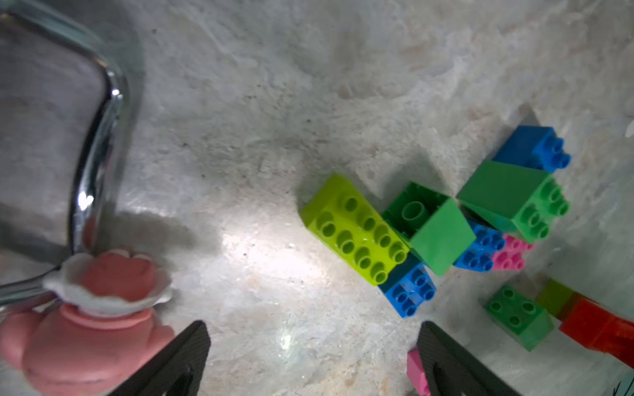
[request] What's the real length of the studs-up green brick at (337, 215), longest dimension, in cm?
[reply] 6.4
